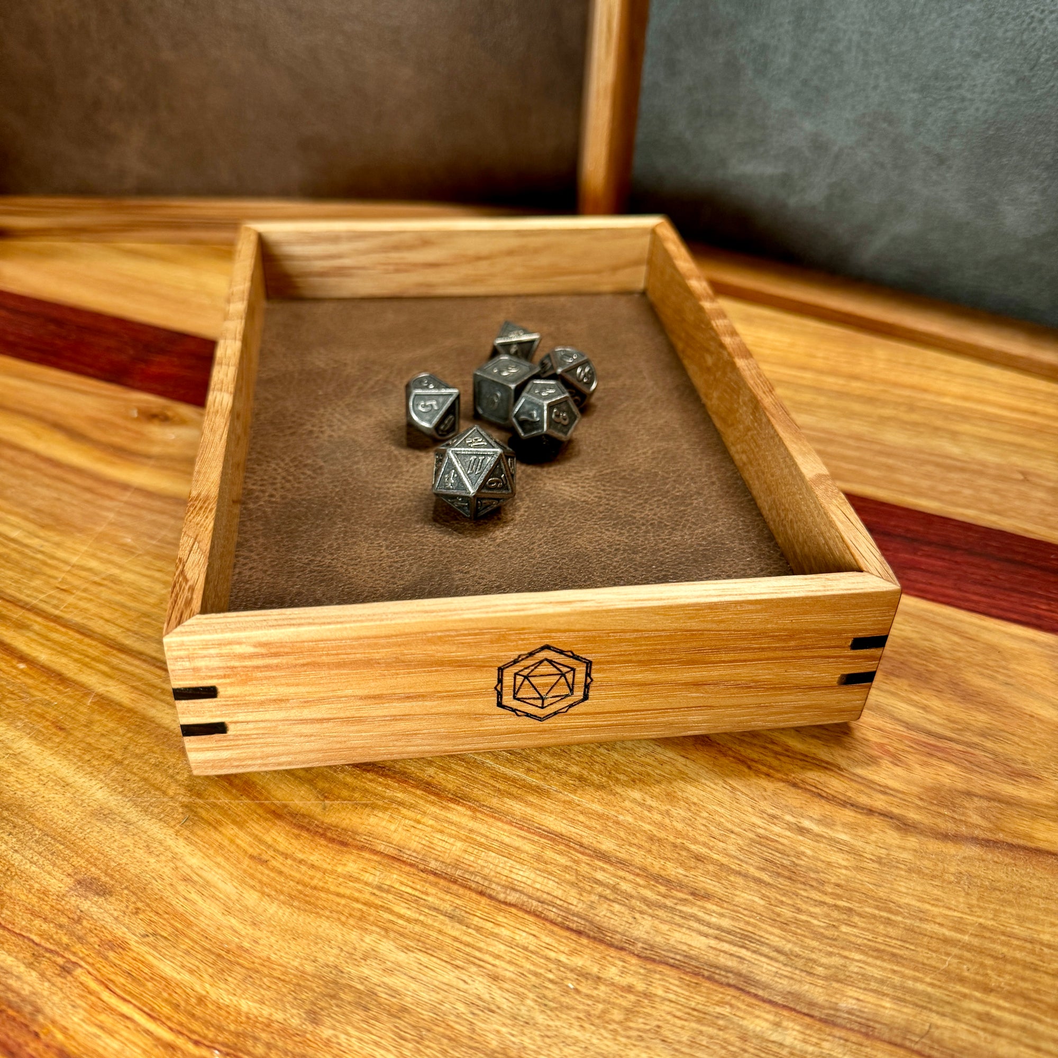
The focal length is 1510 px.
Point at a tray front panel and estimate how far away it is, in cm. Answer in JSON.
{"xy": [526, 668], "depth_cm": 31.6}
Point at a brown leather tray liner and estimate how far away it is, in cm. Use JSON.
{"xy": [559, 510], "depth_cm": 37.1}
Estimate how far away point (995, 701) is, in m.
0.351
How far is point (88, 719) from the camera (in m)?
0.341
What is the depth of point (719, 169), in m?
0.514
